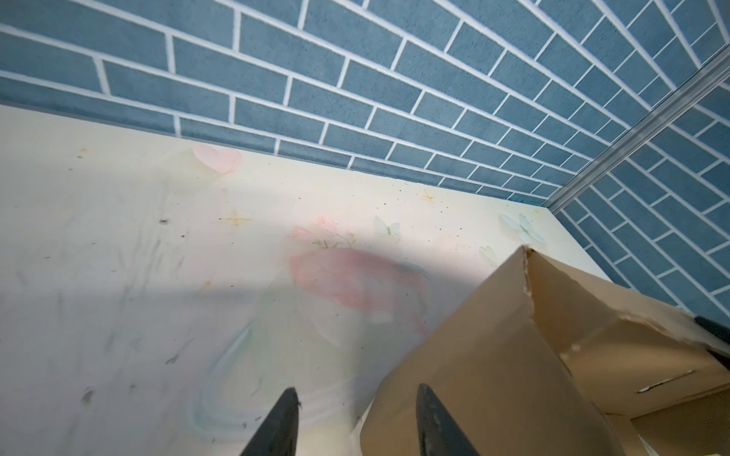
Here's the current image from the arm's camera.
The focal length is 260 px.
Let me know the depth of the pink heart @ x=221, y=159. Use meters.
0.314 metres.
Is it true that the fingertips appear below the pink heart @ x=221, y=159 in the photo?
Yes.
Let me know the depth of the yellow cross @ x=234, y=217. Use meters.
0.272 metres.
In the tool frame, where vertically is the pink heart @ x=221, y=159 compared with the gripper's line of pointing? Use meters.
0.039 metres up.
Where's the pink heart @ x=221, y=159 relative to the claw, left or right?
Left.
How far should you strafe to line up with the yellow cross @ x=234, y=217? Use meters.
0.125 metres left.
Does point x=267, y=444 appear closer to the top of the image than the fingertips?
No.
